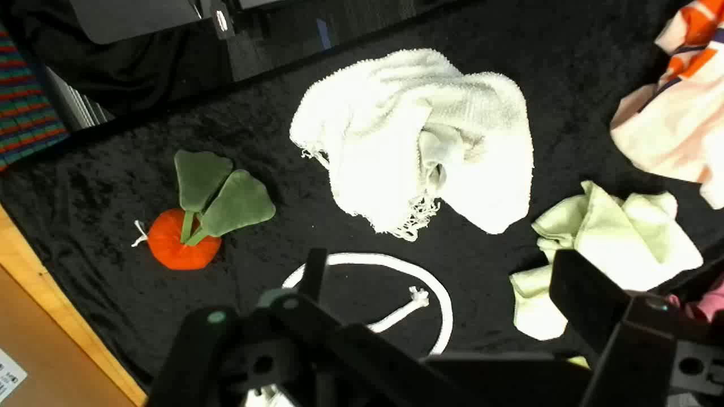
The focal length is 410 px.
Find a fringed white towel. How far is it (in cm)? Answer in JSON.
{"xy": [413, 129], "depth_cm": 39.9}
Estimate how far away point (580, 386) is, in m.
0.09
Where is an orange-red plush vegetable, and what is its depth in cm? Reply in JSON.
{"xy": [179, 256], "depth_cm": 47.7}
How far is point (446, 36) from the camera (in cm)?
42.8
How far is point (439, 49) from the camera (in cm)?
43.4
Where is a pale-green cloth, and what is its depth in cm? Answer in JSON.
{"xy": [626, 235], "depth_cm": 42.7}
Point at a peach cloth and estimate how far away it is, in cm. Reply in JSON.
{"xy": [667, 123], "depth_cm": 39.1}
